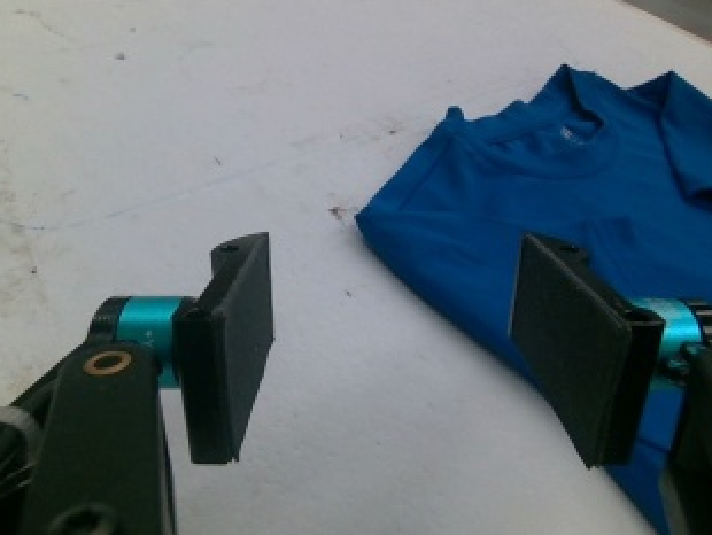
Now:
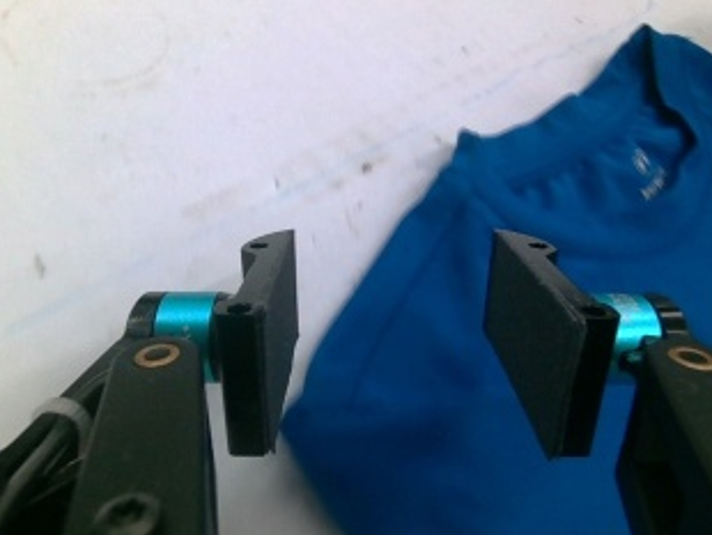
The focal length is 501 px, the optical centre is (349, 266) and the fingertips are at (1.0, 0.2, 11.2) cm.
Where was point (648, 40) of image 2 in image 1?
[568, 73]
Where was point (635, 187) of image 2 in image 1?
[563, 146]
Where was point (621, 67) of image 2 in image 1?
[552, 89]
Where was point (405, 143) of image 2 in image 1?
[415, 123]
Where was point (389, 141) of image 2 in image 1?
[405, 121]
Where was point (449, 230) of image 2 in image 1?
[444, 154]
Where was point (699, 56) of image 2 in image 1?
[605, 84]
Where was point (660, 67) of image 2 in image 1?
[578, 88]
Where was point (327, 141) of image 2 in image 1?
[368, 119]
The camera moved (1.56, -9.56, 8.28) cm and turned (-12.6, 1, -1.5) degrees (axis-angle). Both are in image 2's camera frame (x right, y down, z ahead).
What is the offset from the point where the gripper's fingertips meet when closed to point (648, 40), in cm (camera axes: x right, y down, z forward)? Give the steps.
Match in image 1: (568, 73)
Lens distortion: small
Corrected for the turn = (568, 73) rotated by (12.6, -1, 1.5) degrees = (590, -59)
Parallax in y = -59 - 40 = -99 px
Pixels from centre = -59 - 266 = -325 px
Depth = (focal length * move down - pixels from centre * move ahead) / parallax = (501 * (-9.56) - (-325) * 8.28) / (-99) = (-4789.56 - (-2691)) / (-99) = -2098.56 / (-99) = 21.2 cm
Right of the camera ~ 12.8 cm
Down from the camera ~ -9.7 cm
Offset = (right, down, depth) - fingertips = (12.8, -9.7, 21.2) - (1.0, 0.2, 11.2) = (11.8, -9.9, 10.0) cm
Between the fingers? no
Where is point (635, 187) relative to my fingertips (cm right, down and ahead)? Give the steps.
Match in image 1: (563, 146)
Lens distortion: small
Corrected for the turn = (563, 146) rotated by (12.6, -1, 1.5) degrees = (574, 29)
Parallax in y = 29 - 187 = -158 px
Pixels from centre = 29 - 266 = -237 px
Depth = (focal length * move down - pixels from centre * move ahead) / parallax = (501 * (-9.56) - (-237) * 8.28) / (-158) = (-4789.56 - (-1962.36)) / (-158) = -2827.2 / (-158) = 17.9 cm
Right of the camera = (x - centre x) * depth / focal length = (635 - 349) * 17.9 / 501 = 10.2 cm
Down from the camera = (y - centre y) * depth / focal length = (187 - 266) * 17.9 / 501 = -2.8 cm
Offset = (right, down, depth) - fingertips = (10.2, -2.8, 17.9) - (1.0, 0.2, 11.2) = (9.2, -3.0, 6.7) cm
Between the fingers? no
